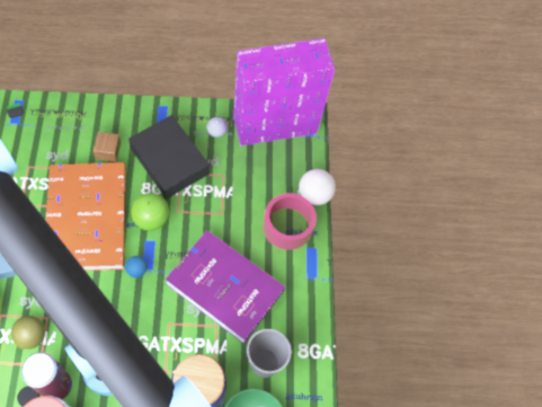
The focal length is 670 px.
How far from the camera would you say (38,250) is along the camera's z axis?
1.782ft

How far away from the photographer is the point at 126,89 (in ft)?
8.097

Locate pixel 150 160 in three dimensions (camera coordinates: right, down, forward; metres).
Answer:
(-0.226, -0.081, 1.248)

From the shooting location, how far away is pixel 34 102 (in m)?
1.330

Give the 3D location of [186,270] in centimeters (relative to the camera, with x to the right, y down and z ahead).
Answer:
(-14.9, 11.7, 117.7)

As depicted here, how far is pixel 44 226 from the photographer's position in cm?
55.7

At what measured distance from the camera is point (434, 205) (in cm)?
236.1

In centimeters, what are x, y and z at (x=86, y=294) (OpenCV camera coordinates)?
(-15.4, 7.6, 55.0)

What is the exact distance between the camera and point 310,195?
1235 mm

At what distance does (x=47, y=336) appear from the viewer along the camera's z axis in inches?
44.53

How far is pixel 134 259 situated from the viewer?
116.3 cm

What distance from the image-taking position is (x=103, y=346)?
1.786ft
